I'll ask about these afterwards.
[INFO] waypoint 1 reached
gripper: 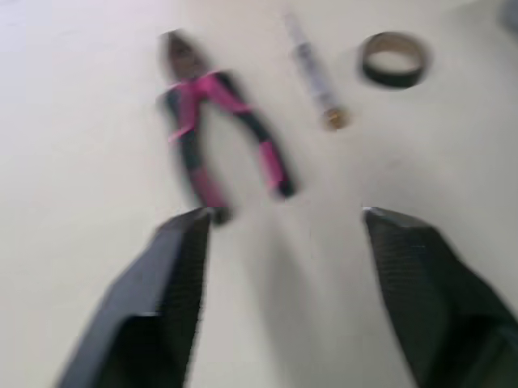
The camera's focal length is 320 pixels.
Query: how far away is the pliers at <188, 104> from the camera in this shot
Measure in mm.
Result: 186
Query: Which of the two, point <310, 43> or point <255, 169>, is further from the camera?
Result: point <310, 43>
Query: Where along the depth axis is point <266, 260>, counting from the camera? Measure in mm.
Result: 152
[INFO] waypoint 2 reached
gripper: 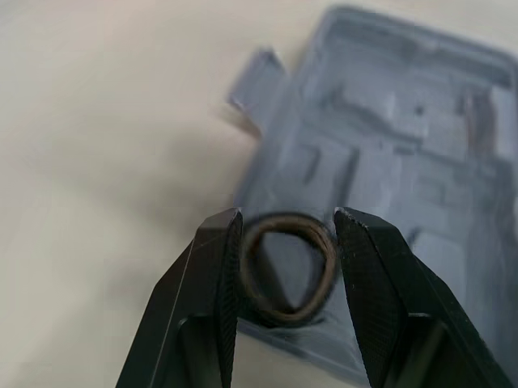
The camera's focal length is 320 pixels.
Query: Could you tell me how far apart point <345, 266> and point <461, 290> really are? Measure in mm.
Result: 60
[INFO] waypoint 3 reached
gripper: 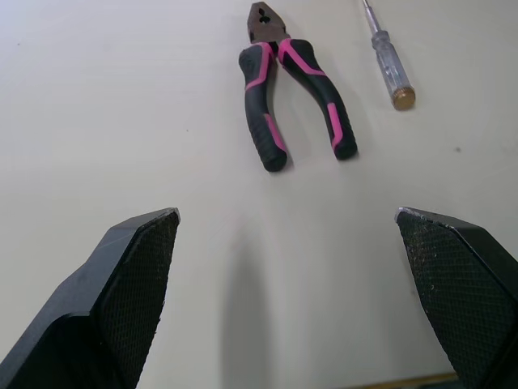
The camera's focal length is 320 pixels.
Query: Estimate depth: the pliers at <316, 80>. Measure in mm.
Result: 187
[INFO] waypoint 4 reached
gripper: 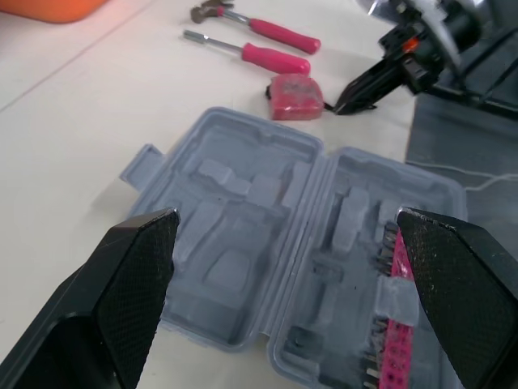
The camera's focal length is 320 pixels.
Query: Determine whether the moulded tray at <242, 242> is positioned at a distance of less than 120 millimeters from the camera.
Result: No.
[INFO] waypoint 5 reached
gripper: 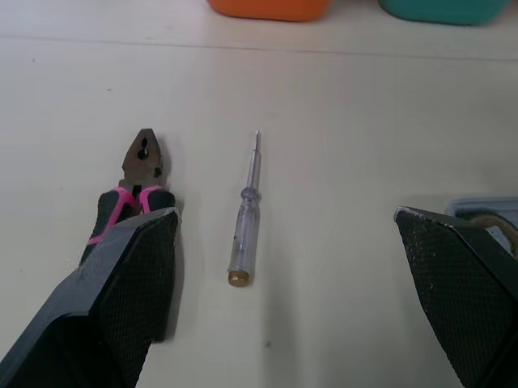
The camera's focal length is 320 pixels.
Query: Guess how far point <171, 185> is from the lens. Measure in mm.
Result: 231
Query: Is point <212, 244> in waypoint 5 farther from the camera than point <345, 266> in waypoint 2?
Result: Yes.
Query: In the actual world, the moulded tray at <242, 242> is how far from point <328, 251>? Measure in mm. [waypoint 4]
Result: 66
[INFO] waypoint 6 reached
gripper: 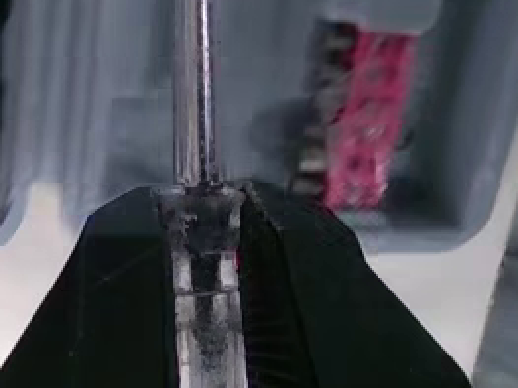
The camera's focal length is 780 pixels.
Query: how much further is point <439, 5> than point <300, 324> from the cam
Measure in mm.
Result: 121
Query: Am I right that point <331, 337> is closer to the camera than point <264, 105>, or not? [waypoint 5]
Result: Yes.
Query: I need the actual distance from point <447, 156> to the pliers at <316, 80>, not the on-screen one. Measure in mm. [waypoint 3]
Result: 84
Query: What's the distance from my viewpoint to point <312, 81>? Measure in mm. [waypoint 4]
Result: 354
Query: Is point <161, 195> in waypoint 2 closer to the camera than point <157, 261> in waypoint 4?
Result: No.
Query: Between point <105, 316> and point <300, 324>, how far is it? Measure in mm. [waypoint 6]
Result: 17
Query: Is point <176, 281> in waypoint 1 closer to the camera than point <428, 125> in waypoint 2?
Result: Yes.
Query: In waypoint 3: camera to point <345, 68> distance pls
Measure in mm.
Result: 210
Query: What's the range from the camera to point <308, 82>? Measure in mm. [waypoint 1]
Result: 202
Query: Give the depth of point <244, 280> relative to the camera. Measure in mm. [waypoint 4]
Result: 227
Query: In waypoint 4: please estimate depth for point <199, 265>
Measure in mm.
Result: 231
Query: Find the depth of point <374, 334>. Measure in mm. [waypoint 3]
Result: 121
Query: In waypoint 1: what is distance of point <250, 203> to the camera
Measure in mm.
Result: 167
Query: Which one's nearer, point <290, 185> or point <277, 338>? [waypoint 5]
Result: point <277, 338>
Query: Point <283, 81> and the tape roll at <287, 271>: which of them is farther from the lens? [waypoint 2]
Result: point <283, 81>
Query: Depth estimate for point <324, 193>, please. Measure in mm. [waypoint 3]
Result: 159
